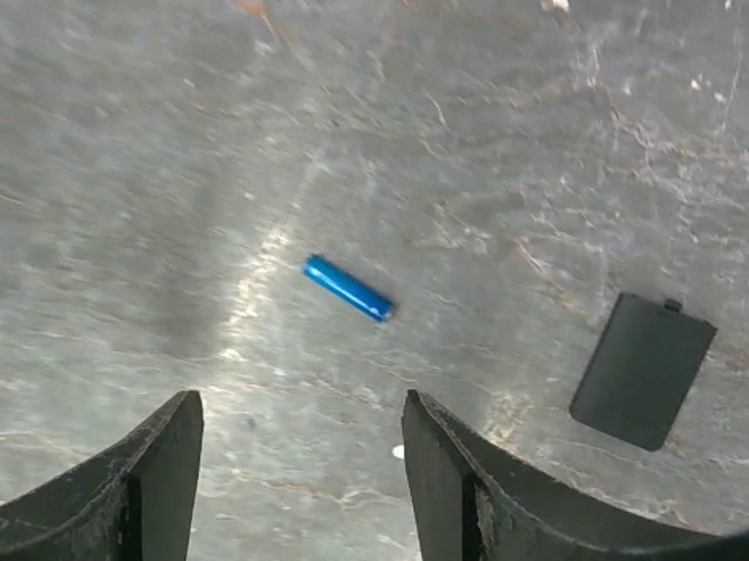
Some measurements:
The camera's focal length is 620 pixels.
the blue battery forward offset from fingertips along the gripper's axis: 4 inches
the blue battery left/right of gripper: right
